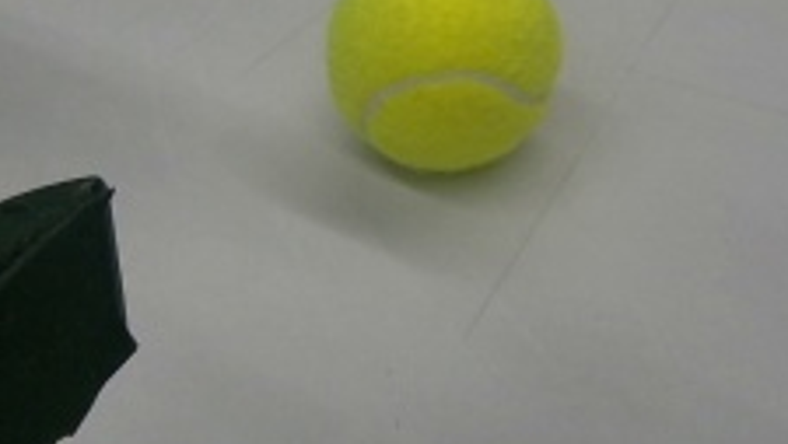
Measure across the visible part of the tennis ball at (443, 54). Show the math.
True size ≈ 6.2 cm
Edges: (327, 54), (558, 54)
Apparent size = 558 - 327 = 231 px
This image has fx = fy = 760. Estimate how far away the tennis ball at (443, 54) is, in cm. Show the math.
Depth = focal length · true size / apparent size = 760 · 6.2 / 231 = 20.4 cm
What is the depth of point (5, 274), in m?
0.067
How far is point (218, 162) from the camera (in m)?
0.233
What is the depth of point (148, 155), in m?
0.234
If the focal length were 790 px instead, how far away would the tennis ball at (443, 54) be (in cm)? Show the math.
Depth = focal length · true size / apparent size = 790 · 6.2 / 231 = 21.2 cm
